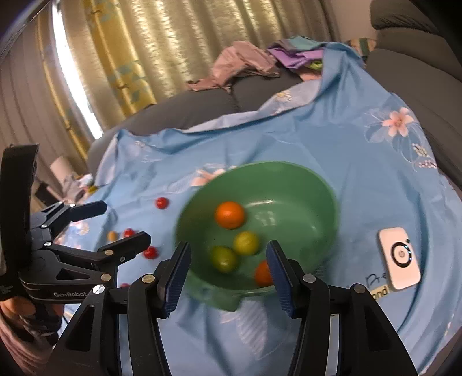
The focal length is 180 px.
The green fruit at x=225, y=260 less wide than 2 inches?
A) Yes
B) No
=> A) Yes
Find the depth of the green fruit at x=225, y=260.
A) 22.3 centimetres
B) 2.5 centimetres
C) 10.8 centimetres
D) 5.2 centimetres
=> A) 22.3 centimetres
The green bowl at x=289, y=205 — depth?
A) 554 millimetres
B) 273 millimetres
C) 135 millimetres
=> B) 273 millimetres
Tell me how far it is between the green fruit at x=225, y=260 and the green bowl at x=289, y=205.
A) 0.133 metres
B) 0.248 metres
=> A) 0.133 metres
